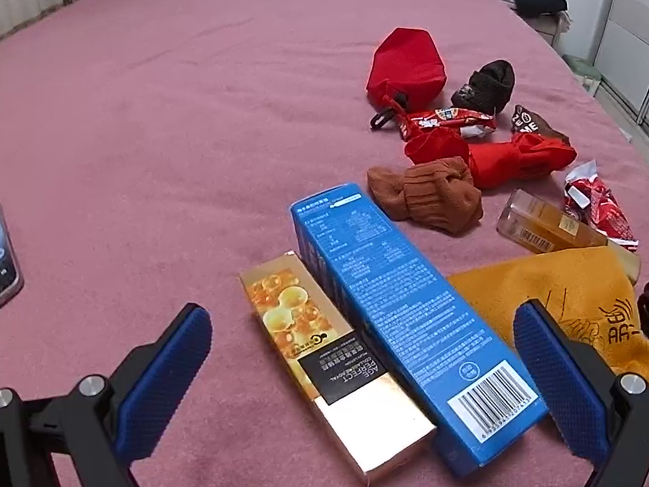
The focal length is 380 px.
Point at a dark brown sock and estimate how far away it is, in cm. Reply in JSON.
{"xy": [487, 86], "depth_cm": 38.7}
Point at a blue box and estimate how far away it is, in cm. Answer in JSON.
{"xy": [398, 319], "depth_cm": 16.4}
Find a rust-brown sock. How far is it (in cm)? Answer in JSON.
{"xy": [429, 199], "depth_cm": 26.2}
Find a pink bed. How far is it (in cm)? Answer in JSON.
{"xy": [129, 111], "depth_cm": 38.9}
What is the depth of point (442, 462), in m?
0.145
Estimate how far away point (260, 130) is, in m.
0.366
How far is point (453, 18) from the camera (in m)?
0.797
